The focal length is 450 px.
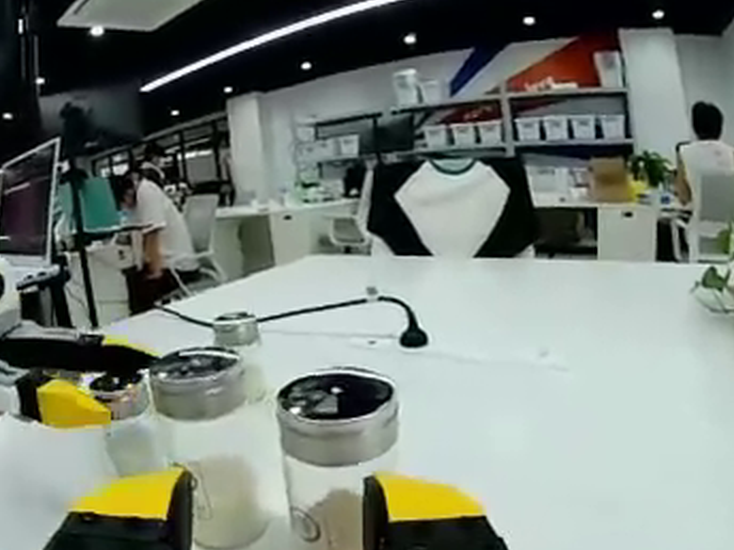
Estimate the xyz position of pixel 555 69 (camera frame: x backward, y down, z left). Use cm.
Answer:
(-442.1, -226.5, -223.4)

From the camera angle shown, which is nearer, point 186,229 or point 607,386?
point 607,386

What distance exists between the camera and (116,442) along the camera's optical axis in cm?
26.8

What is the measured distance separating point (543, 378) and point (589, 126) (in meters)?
4.623

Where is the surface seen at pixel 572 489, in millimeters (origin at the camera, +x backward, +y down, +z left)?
(-271, 148, -153)

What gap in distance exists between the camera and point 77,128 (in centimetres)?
168.7

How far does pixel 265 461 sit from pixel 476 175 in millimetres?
1066

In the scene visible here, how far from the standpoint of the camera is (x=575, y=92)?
4241mm

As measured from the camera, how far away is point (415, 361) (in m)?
0.520

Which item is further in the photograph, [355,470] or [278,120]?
[278,120]

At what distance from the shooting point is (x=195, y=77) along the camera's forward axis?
4.877 m

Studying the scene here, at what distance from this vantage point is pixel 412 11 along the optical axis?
4.355 m

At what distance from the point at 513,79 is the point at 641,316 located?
4.901 m

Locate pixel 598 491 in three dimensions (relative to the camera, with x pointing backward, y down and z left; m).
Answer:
(-0.263, 0.149, -0.172)

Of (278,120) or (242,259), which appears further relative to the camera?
(278,120)

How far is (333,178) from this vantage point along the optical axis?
575.2 centimetres

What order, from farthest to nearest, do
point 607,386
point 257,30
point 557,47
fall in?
point 557,47 → point 257,30 → point 607,386

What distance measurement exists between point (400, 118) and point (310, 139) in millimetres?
2213

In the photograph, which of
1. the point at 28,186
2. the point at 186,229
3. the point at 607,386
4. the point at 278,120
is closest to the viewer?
the point at 607,386

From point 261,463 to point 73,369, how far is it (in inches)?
6.55

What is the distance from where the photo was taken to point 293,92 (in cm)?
560.9

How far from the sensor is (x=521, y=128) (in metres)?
4.554

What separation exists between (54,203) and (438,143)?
4861 millimetres
